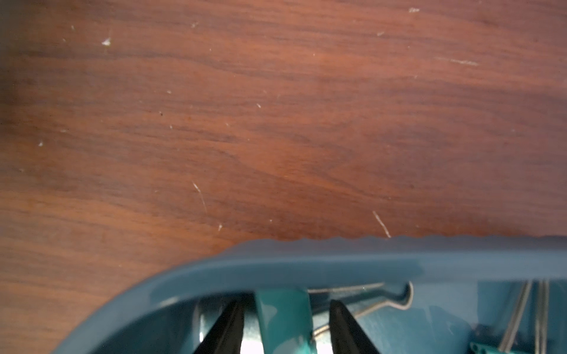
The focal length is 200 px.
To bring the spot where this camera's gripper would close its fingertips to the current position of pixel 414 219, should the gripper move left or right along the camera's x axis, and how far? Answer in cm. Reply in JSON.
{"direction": "right", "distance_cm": 6.8}

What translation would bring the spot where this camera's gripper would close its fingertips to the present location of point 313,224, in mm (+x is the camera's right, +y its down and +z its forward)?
(15, -34, 7)

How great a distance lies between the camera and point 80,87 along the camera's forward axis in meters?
0.093

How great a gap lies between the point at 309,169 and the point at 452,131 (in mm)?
78

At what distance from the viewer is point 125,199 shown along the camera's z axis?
0.317 feet

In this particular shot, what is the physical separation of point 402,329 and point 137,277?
5.44 inches

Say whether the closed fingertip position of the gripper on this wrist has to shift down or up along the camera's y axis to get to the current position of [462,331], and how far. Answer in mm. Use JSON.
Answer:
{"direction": "down", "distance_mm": 21}

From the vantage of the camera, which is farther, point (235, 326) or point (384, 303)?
point (384, 303)

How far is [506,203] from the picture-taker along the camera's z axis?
0.107 metres

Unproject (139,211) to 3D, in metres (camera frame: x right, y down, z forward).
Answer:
(-0.071, 0.010, 0.097)

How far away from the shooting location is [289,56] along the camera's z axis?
0.098m

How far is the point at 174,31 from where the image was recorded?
94 millimetres

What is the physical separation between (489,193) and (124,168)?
18.8cm

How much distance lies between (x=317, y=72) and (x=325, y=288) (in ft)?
0.331

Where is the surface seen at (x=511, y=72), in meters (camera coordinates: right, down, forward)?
(0.119, -0.057, 0.103)

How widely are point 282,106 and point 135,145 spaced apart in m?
0.073

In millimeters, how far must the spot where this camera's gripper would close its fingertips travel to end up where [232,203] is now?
51

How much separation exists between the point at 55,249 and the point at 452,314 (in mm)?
204

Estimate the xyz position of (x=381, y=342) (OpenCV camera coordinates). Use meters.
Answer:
(0.052, 0.075, 0.104)

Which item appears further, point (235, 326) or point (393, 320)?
point (393, 320)

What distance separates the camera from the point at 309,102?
0.326ft

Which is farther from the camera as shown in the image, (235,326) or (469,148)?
(469,148)

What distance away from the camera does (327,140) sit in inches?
3.96

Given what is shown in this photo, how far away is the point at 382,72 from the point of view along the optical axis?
100 mm

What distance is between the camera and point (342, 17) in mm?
98
